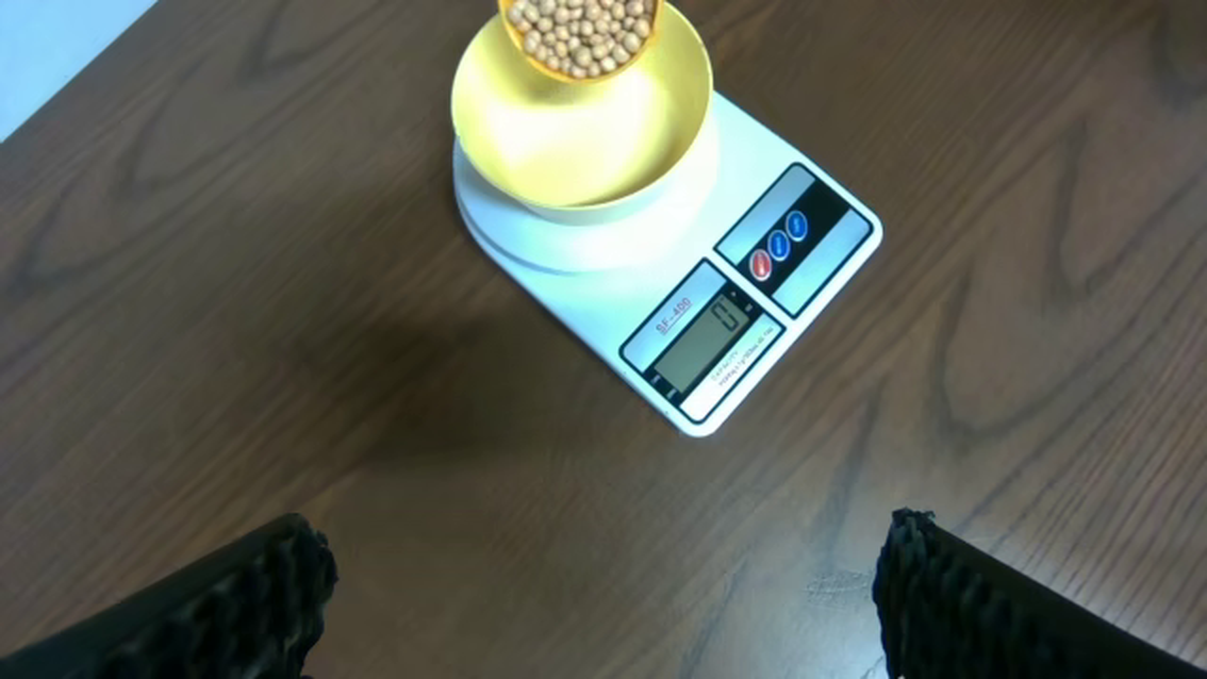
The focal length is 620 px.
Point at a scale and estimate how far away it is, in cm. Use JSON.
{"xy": [689, 285], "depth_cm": 31.3}
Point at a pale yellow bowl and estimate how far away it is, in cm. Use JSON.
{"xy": [576, 144], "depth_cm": 31.1}
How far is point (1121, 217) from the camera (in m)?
0.323
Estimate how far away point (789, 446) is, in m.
0.309
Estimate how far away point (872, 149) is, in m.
0.347
